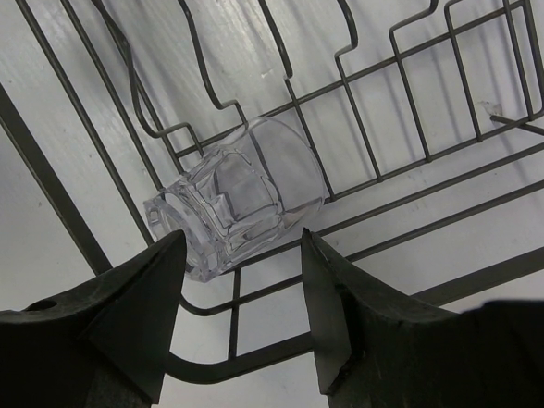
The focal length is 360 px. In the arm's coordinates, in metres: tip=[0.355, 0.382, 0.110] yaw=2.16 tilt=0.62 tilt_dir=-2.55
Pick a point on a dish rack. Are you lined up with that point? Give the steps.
Dish rack: pixel (501, 273)
Where the gripper would land if lowered vertically: (244, 217)
Offset right in the image ≈ 0.099 m
Offset up in the image ≈ -0.008 m
Image right, in the arm's axes = (cos(yaw), sin(yaw)) = (cos(2.16), sin(2.16)) = (-0.556, 0.831)
Image up, in the arm's axes = (-sin(yaw), cos(yaw)) = (-0.831, -0.556)
Move = offset right * image right + offset up * image up = 0.099 * (-0.556, 0.831) + (-0.008) * (-0.831, -0.556) = (-0.048, 0.087) m
Goal = tip + move = (0.355, 0.382) + (-0.048, 0.087) = (0.307, 0.469) m
Length of the move = sqrt((-0.048)^2 + 0.087^2) = 0.099 m
Lined up (within 0.02 m)? 0.099 >= 0.02, so no
